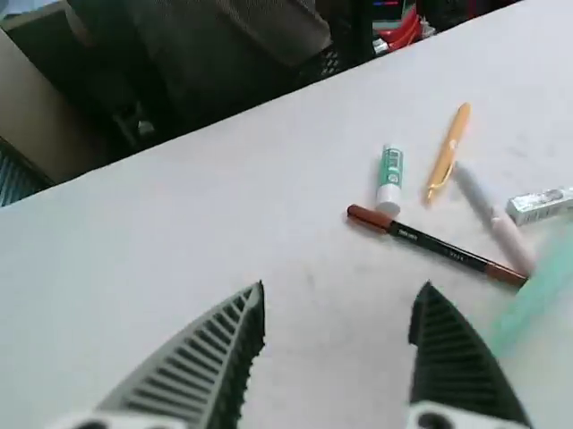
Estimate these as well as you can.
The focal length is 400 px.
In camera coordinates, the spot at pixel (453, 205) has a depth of 33.4 cm.
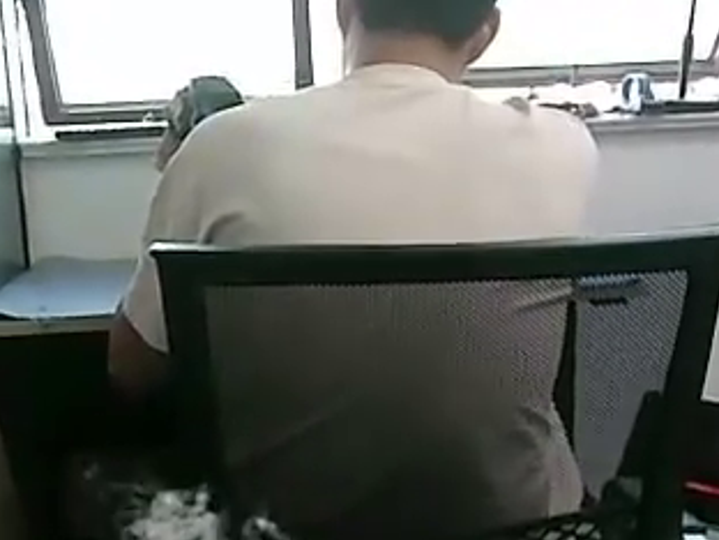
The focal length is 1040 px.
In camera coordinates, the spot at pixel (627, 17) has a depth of 244.1 cm.
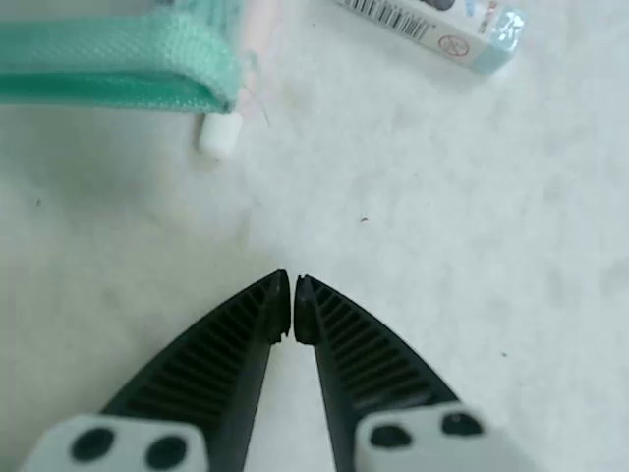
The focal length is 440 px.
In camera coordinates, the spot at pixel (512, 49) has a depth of 17.4 cm.
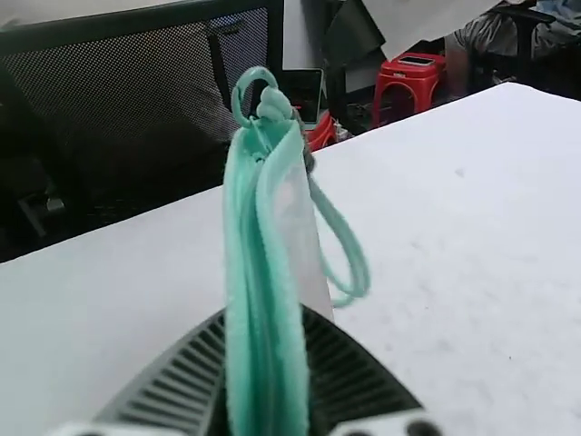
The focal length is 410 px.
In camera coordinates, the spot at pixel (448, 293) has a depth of 35.4 cm.
